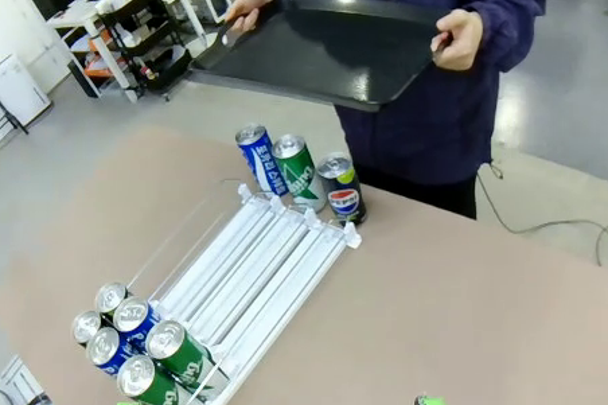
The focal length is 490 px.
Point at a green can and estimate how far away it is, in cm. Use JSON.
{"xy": [171, 346], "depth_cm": 54.8}
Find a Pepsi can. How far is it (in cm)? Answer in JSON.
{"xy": [338, 174], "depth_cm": 66.9}
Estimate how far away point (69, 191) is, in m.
2.716
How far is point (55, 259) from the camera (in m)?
0.964
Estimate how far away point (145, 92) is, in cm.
313.8
